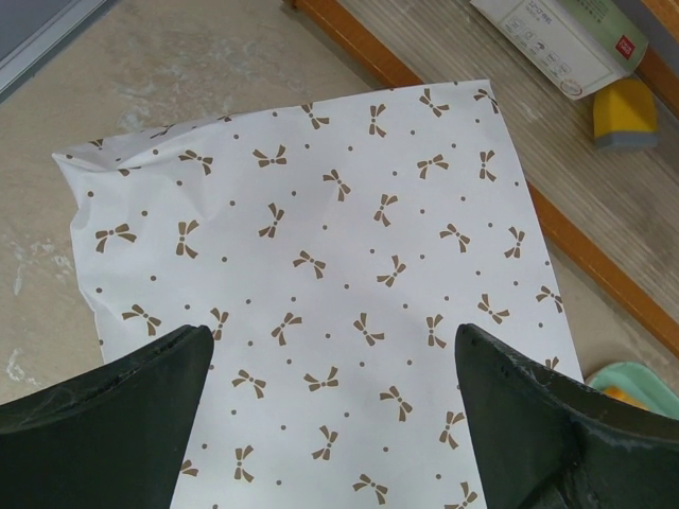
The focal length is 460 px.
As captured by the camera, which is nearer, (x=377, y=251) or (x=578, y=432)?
(x=578, y=432)

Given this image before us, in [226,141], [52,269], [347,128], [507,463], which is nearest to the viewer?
[507,463]

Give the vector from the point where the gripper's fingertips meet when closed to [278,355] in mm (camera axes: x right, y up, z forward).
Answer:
(-28, -27, 87)

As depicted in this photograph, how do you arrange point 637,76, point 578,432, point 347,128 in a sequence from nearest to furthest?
point 578,432 < point 347,128 < point 637,76

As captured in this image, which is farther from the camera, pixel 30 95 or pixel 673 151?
pixel 673 151

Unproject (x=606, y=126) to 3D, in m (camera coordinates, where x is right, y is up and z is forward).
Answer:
(0.205, 0.098, 0.343)

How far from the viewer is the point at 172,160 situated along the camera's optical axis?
0.713 ft

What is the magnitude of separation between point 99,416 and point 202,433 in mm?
158

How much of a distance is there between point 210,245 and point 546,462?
0.176m

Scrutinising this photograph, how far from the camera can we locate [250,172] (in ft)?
0.743

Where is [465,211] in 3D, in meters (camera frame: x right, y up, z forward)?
(0.070, 0.024, 0.253)

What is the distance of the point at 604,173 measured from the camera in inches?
14.78

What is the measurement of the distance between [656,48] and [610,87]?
63mm

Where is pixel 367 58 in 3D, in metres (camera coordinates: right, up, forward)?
(0.019, 0.130, 0.304)

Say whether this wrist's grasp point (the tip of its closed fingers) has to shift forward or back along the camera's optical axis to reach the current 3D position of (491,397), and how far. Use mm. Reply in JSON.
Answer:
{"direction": "back", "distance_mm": 38}

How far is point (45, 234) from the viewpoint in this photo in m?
0.275

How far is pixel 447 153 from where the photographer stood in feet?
0.836

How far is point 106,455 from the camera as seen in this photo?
3.43 inches

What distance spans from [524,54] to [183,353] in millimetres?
337

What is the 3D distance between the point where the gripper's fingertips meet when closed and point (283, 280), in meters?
0.097

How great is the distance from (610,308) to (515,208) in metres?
0.187

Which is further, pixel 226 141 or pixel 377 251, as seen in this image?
pixel 377 251

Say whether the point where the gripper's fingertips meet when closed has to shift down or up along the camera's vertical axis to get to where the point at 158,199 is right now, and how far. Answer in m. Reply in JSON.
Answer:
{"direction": "up", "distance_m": 0.050}

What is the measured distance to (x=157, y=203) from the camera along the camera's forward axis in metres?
0.211

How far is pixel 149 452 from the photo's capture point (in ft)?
0.343

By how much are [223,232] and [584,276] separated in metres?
0.298

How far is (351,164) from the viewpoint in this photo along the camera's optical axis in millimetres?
250
